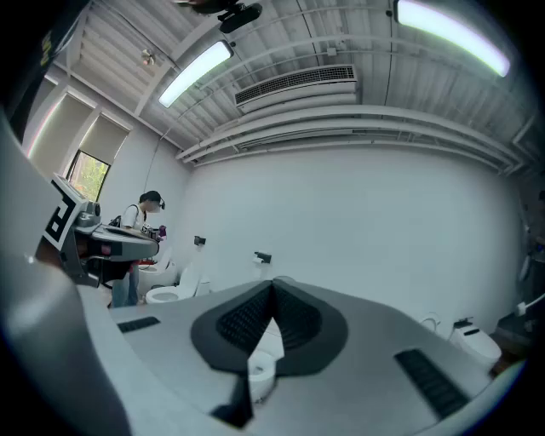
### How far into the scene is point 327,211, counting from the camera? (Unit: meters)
1.250 m.

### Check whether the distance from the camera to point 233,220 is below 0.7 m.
No.

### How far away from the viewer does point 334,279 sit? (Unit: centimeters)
105.0 cm.

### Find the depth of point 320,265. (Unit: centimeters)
113.9 cm.

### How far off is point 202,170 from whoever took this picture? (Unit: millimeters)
2540 mm.

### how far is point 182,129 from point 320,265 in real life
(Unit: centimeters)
314.6 cm.

